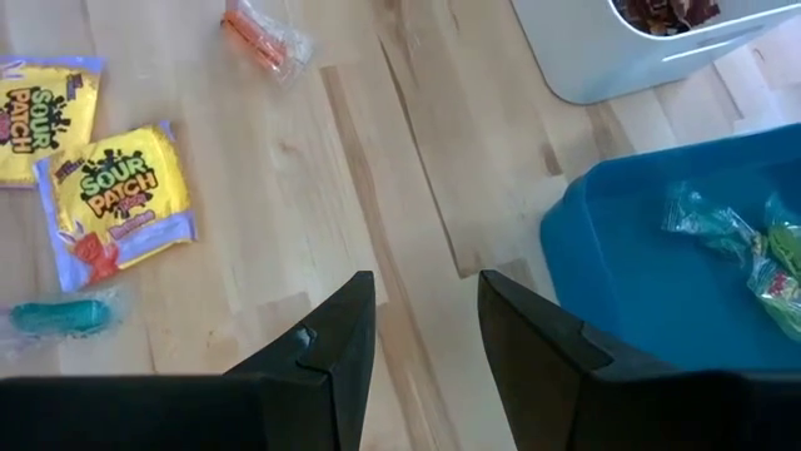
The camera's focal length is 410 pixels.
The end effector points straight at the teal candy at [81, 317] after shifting 0.174 meters to the left and 0.063 meters down.
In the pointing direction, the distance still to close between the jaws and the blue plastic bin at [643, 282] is 0.126 meters.
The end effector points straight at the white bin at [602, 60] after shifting 0.101 meters to the right and 0.061 meters up.
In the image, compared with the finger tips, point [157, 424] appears lower.
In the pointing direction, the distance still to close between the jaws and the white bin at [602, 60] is 0.145 meters.
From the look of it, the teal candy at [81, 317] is 0.208 meters from the camera.
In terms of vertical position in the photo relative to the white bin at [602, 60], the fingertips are further down.
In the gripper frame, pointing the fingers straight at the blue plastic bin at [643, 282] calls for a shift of 0.140 meters to the right and 0.066 meters down.
